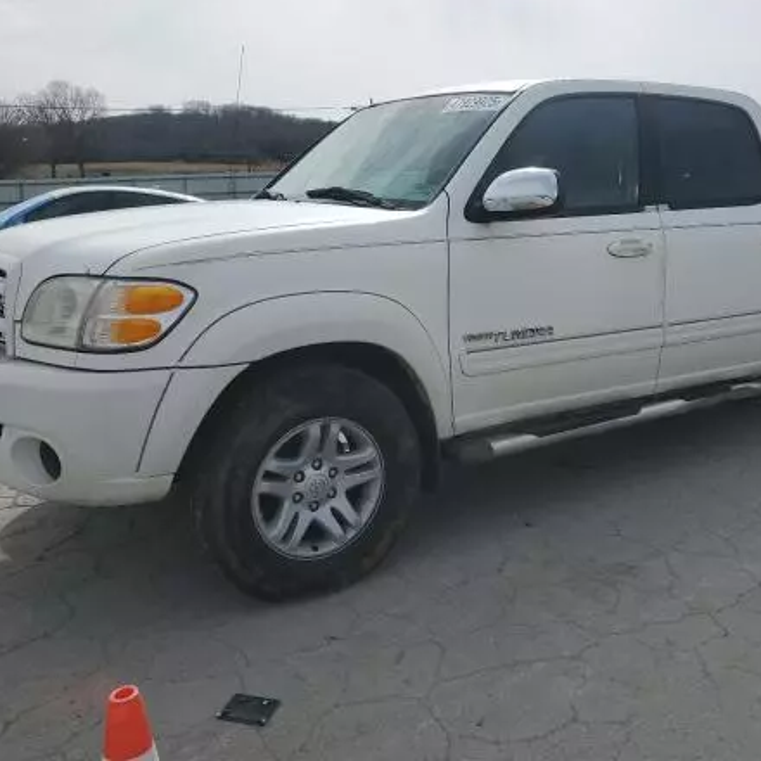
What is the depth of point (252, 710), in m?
2.844
